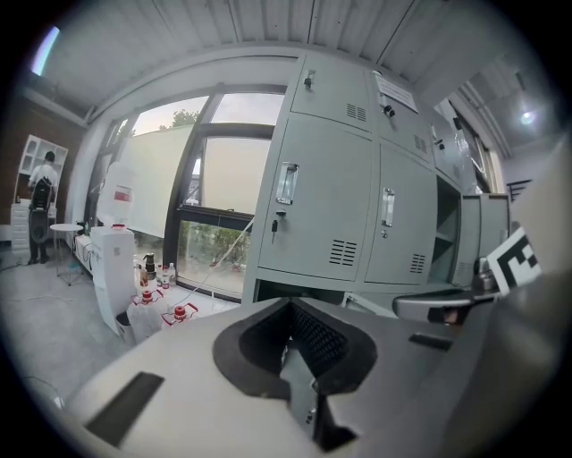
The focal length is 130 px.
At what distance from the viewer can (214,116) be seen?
3.424ft

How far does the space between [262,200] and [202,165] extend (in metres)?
1.172

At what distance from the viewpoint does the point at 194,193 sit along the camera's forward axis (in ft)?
3.495

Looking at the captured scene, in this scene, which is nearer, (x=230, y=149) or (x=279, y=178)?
(x=279, y=178)

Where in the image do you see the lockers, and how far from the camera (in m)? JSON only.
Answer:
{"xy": [326, 207], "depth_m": 0.328}

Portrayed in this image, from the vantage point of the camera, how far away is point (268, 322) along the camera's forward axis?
0.075m

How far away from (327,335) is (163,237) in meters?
1.571

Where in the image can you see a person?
[44,171]

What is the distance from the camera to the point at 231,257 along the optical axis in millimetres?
1091

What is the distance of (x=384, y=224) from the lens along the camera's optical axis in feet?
1.093

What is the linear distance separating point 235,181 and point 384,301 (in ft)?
3.986

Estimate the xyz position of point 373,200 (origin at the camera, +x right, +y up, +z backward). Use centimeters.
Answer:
(23.5, 8.3, -33.2)

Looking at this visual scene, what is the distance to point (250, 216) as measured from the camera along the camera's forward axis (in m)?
1.017

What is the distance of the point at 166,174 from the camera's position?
1.029 m

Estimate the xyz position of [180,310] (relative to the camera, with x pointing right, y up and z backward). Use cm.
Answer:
(-60.9, -45.3, -57.6)

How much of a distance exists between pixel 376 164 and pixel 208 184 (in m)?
1.236

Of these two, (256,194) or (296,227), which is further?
(256,194)

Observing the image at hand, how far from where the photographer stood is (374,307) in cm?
25.9
